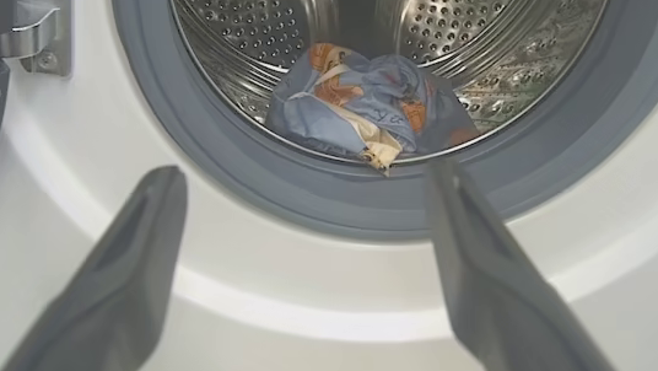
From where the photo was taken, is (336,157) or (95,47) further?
(336,157)

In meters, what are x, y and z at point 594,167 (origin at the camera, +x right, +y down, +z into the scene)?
(0.170, -0.011, 0.388)

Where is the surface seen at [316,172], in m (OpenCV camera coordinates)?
(-0.009, -0.009, 0.421)

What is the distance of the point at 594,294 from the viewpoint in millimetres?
428

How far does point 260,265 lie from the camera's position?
0.417 meters

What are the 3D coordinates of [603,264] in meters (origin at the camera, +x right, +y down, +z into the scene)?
(0.186, 0.053, 0.424)

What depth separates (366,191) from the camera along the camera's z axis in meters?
0.416

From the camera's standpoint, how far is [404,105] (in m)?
0.484

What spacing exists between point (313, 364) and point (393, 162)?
15.3 centimetres

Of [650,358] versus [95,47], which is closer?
[95,47]

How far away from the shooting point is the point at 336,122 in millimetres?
445

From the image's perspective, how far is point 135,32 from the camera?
0.306 meters

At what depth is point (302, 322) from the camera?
17.18 inches

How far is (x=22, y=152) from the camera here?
0.335 meters

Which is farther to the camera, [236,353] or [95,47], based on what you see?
[236,353]

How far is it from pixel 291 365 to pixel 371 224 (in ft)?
0.400

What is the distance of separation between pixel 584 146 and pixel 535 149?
0.033 metres

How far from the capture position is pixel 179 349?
17.13 inches

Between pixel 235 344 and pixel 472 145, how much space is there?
21.7cm

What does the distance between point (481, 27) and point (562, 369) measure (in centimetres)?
62.3

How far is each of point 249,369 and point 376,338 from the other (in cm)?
9.2
